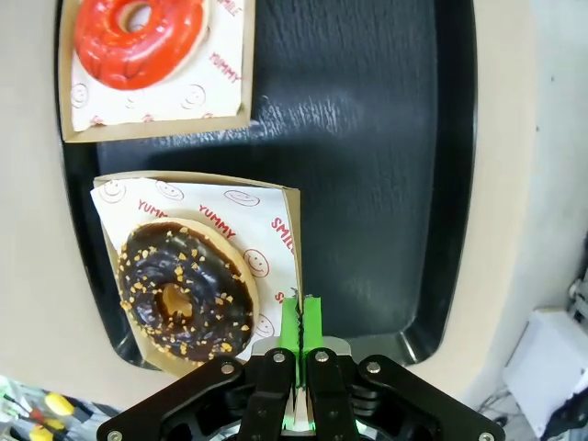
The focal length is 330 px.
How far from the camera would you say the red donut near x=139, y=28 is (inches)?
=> About 6.6 inches.
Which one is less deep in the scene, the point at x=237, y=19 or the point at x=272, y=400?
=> It looks like the point at x=272, y=400 is nearer.
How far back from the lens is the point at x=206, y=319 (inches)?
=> Its depth is about 6.5 inches.
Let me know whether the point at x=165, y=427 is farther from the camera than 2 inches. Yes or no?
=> yes
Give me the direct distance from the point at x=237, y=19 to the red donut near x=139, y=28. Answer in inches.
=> About 2.5 inches apart.
